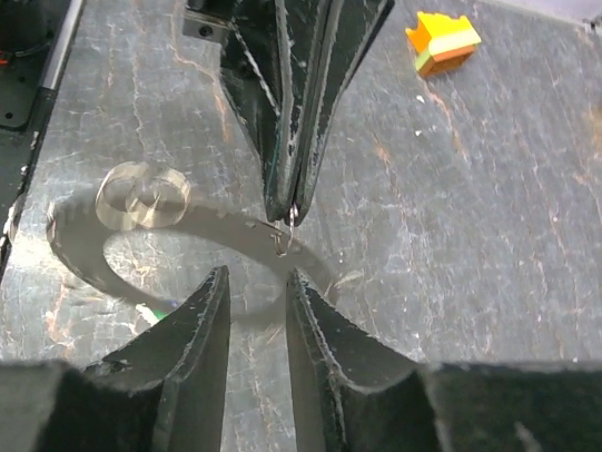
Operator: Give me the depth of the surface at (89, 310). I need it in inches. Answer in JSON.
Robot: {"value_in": 15.1}
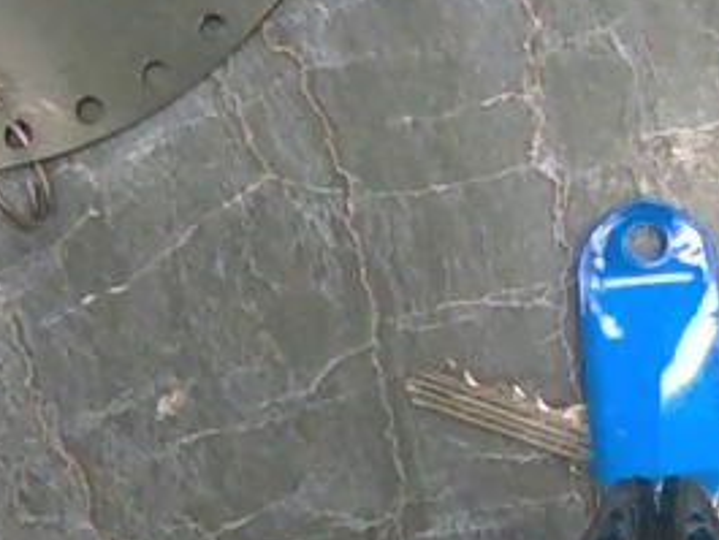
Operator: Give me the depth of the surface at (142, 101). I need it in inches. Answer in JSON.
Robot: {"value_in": 7.8}
